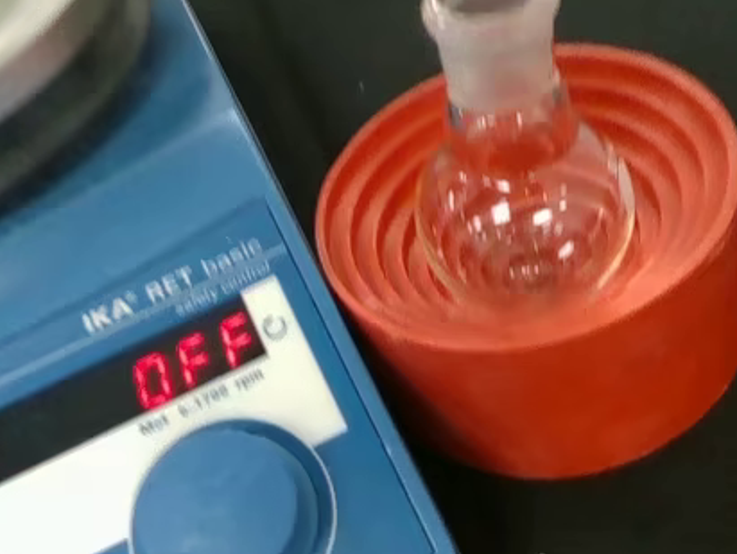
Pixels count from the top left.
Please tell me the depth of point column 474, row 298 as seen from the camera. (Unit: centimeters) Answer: Looks like 24.5 cm.
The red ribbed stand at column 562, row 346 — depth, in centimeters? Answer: That's 21.0 cm.
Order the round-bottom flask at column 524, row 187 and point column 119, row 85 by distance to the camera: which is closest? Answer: Pretty sure it's the round-bottom flask at column 524, row 187.
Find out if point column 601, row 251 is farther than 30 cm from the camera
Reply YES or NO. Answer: NO.
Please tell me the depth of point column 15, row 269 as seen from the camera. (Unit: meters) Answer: It's 0.249 m away.
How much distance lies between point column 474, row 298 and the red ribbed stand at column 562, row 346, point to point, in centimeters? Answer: It comes to 3.8 cm.
